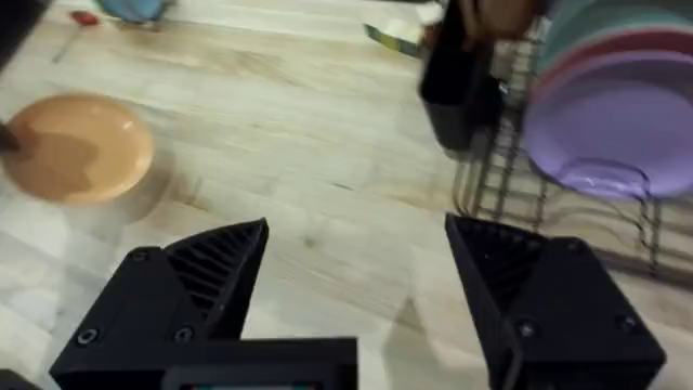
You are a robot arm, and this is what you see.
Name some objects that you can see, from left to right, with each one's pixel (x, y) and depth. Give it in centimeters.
- red spoon: [83, 18]; 80.4 cm
- black utensil holder: [458, 92]; 49.4 cm
- purple plate: [616, 125]; 38.4 cm
- black wire dish rack: [646, 235]; 41.6 cm

